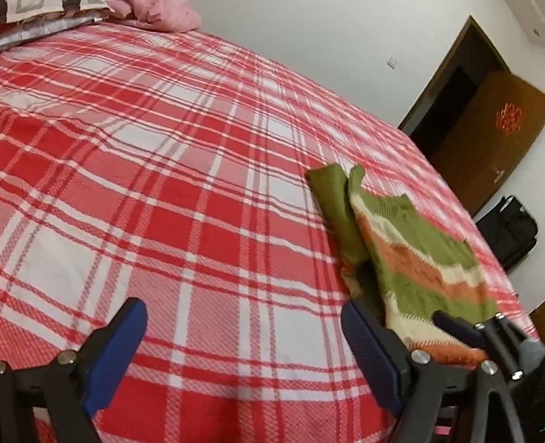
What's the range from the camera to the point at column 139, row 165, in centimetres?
20.8 centimetres.
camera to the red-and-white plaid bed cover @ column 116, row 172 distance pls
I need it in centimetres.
18.9 centimetres.
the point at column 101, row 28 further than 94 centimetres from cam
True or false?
False.
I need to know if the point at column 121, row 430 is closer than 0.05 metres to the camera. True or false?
False.
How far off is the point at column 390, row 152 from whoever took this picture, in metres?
0.796 metres.
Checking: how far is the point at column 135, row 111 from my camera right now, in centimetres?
26.8 centimetres.
